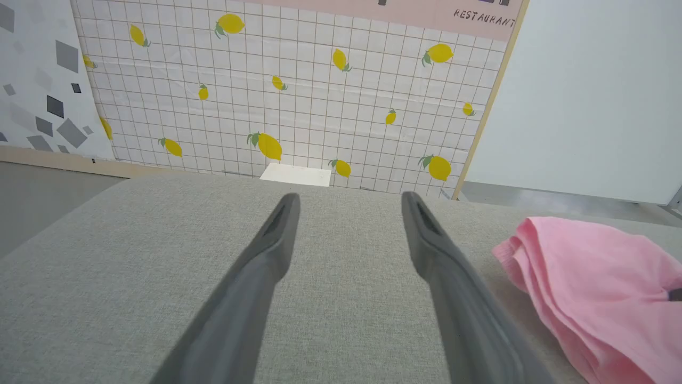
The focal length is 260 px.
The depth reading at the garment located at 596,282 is 21.0 centimeters.
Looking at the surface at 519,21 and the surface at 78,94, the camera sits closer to the surface at 519,21.
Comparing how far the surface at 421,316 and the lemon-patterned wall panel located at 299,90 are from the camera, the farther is the lemon-patterned wall panel located at 299,90.
